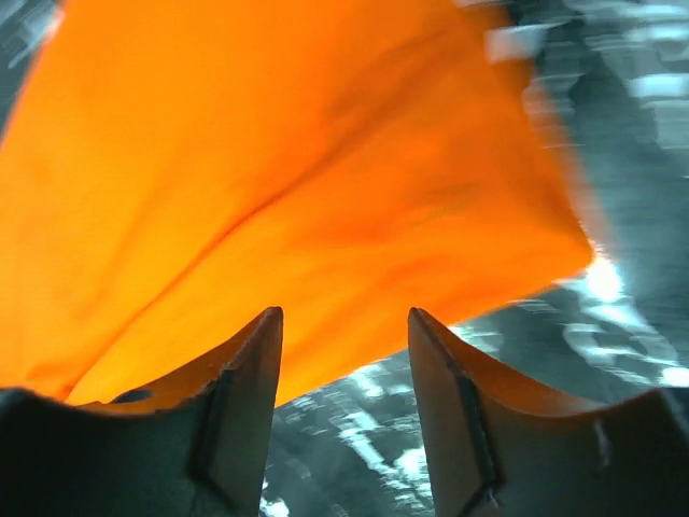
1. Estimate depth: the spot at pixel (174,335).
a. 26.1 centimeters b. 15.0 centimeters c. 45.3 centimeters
a.
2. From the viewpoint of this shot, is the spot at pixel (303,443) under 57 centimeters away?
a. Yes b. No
a.
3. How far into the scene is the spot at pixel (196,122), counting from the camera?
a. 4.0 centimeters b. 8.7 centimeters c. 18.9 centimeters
c.
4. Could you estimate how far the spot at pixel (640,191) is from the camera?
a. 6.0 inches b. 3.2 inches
a.
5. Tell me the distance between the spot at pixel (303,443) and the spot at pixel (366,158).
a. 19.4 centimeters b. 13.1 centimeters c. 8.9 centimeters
a.
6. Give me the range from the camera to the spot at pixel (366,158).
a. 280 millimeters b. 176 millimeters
b.
